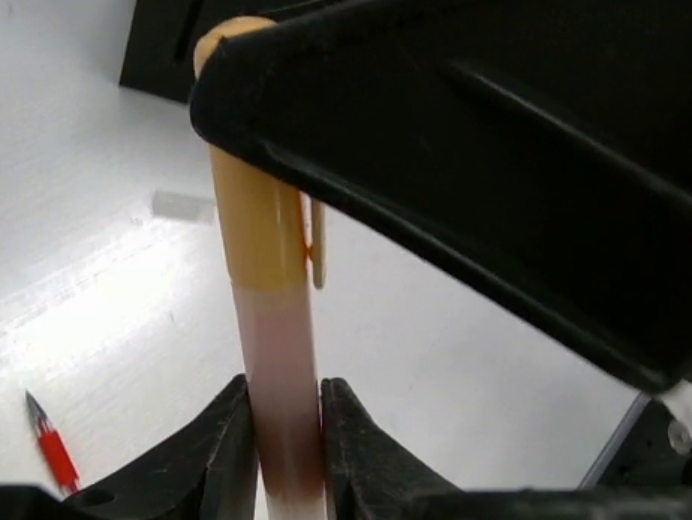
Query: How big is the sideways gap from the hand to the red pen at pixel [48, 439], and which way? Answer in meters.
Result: Estimate: 0.131m to the left.
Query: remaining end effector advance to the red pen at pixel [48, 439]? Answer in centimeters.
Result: Estimated 6.2cm.
